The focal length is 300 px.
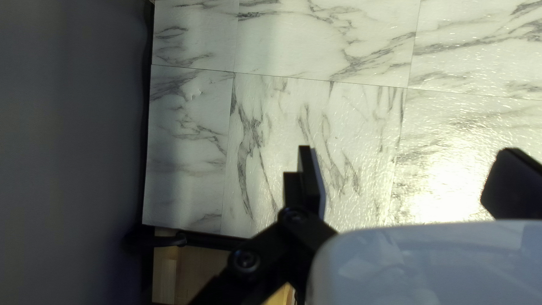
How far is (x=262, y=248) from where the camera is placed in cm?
9.6

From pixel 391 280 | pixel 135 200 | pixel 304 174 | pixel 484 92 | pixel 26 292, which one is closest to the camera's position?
pixel 391 280

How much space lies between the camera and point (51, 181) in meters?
0.40

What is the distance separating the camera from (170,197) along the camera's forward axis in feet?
1.95

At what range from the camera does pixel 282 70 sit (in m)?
0.55

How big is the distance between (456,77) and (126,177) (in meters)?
0.61

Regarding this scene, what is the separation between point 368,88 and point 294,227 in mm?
491

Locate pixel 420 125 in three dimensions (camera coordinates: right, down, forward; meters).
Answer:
(0.259, -0.060, 0.535)

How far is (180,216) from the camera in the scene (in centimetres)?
59.7

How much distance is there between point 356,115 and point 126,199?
450 mm

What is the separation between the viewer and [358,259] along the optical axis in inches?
2.73

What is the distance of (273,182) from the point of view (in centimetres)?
57.2

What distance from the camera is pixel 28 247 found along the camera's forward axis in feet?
1.27

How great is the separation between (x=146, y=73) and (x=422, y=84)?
1.626ft

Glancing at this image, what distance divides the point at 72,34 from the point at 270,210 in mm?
410

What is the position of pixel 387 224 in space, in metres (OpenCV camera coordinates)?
(0.211, 0.118, 0.561)

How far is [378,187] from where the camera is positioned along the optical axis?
55.5cm

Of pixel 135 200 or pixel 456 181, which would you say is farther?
pixel 135 200

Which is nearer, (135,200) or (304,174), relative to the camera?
(304,174)

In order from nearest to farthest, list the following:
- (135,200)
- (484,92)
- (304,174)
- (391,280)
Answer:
(391,280)
(304,174)
(484,92)
(135,200)

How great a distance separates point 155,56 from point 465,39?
54.3 centimetres

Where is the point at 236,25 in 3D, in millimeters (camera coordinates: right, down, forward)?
(-65, -240, 545)

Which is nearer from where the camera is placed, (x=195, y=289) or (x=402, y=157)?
(x=402, y=157)
